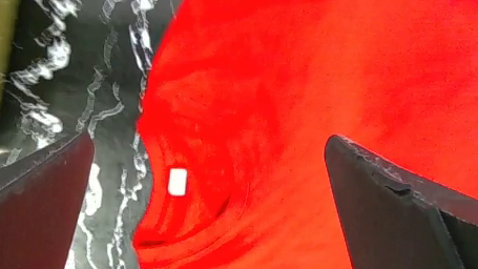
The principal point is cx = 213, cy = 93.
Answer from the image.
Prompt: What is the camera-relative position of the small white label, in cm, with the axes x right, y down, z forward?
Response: (-3.8, 8.6, 43.8)

